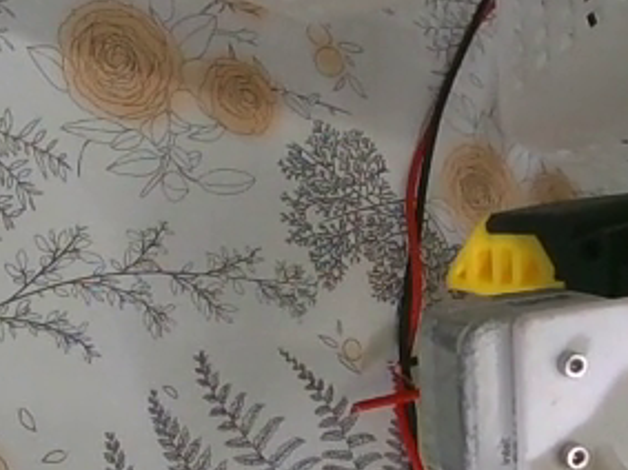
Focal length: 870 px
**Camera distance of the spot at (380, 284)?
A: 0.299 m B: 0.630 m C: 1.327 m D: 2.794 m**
A

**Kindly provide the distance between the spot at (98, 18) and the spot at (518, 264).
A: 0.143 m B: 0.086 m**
A

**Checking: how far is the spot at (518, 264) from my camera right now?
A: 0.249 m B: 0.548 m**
A

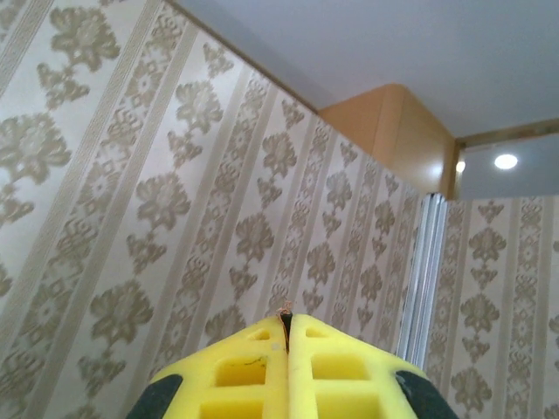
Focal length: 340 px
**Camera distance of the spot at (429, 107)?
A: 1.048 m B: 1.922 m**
B

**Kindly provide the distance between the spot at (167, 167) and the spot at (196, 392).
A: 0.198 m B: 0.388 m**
B

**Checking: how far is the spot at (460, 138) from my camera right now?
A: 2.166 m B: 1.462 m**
A

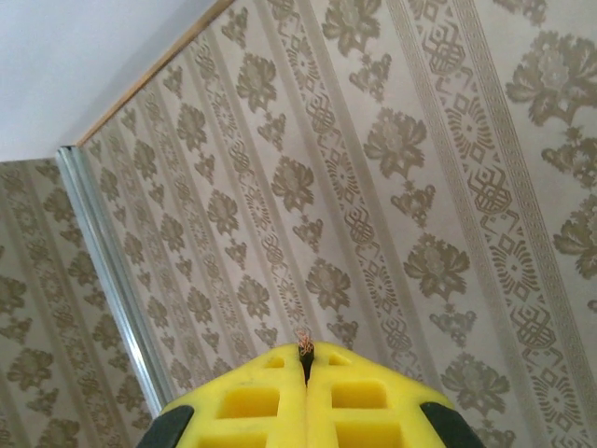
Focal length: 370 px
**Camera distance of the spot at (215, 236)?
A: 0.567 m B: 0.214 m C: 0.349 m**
A

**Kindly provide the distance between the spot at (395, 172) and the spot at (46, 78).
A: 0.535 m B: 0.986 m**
A

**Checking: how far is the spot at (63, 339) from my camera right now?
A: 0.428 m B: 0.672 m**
B

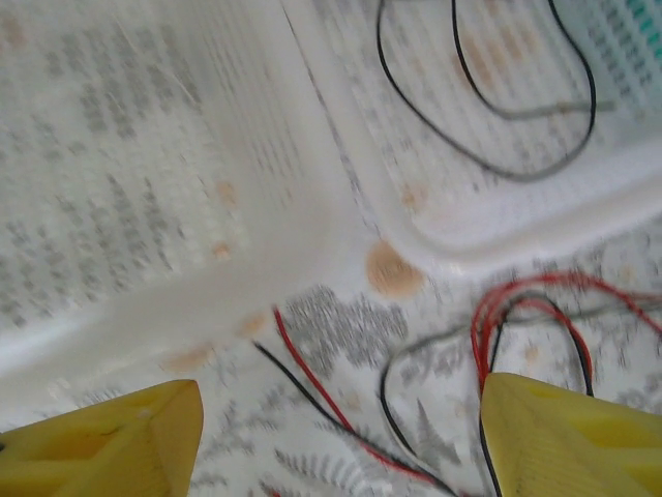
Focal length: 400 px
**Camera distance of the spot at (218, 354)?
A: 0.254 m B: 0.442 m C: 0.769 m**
A

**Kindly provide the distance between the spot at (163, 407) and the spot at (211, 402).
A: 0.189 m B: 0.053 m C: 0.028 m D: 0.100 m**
A

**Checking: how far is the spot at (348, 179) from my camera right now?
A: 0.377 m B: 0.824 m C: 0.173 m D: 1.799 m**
C

